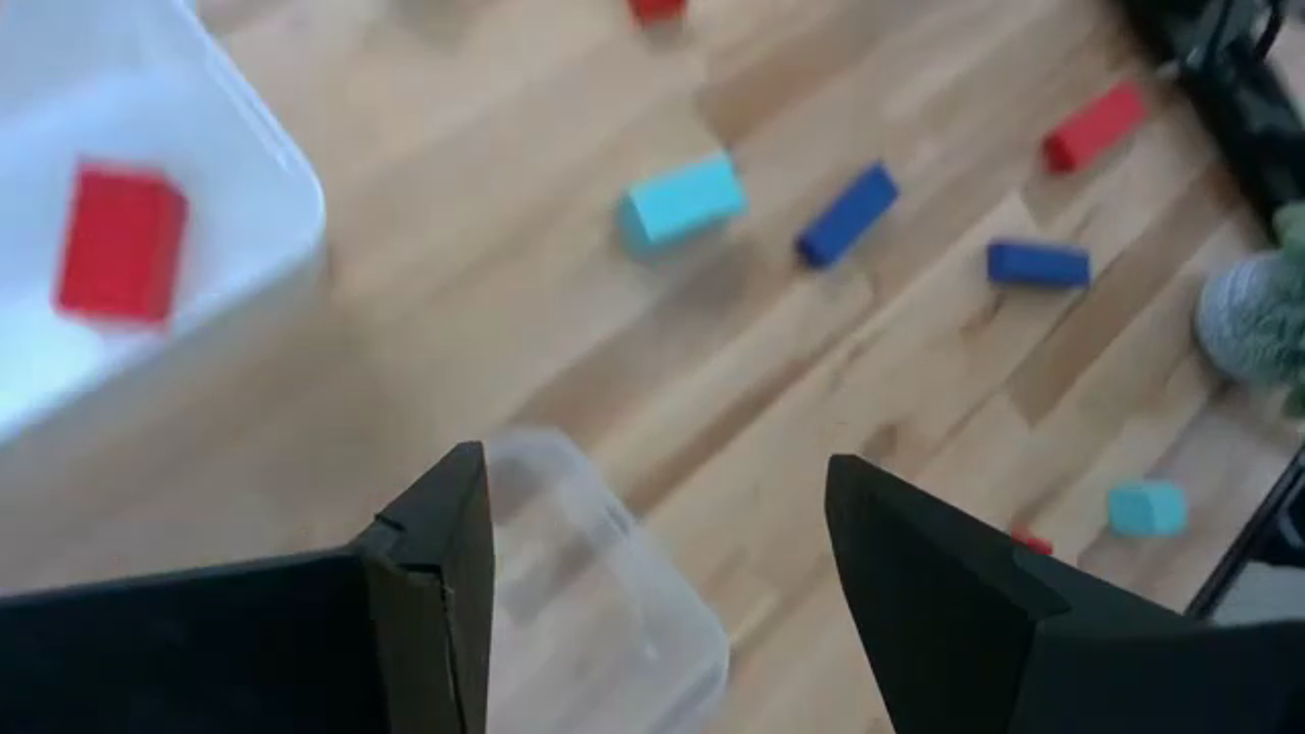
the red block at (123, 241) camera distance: 25.7 cm
